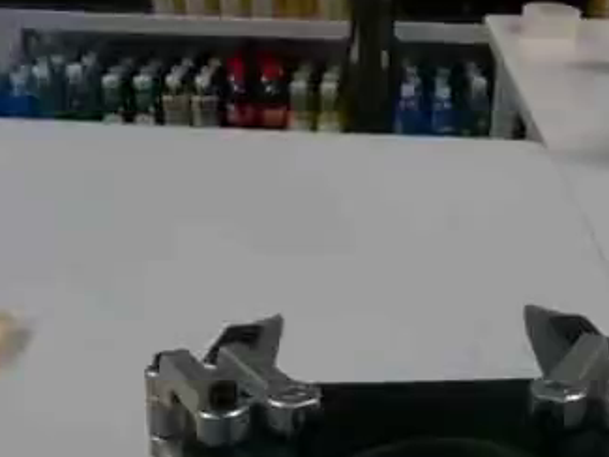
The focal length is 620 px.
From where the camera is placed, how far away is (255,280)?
0.458 metres

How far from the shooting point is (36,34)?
5.637ft

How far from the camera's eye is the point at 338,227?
1.682 ft

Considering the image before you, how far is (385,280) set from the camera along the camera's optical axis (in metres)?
0.451

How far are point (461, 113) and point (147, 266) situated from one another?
107.8cm

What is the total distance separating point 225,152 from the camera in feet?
2.085

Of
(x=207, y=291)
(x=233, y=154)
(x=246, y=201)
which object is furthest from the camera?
(x=233, y=154)

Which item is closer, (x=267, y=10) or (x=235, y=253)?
(x=235, y=253)

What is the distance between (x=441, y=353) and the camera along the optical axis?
38.5cm

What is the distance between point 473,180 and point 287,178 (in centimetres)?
17.5

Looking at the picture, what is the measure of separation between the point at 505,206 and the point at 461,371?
0.209 m

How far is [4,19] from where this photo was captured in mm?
1410

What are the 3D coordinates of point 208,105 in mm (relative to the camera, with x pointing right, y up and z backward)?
(-216, 284, -1464)

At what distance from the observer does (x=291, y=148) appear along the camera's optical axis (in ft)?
2.106

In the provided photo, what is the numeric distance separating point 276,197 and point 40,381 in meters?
0.241

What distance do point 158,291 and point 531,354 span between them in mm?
255

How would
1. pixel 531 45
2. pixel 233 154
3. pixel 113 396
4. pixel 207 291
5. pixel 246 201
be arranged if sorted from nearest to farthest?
1. pixel 113 396
2. pixel 207 291
3. pixel 246 201
4. pixel 233 154
5. pixel 531 45

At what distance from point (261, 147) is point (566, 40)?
643mm

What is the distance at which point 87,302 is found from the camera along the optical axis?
1.453 ft

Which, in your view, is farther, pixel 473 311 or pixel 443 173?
pixel 443 173

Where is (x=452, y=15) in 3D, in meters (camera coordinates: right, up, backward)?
(0.321, 0.461, -1.296)

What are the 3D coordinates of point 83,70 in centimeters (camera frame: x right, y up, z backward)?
(-50.4, 36.7, -149.6)
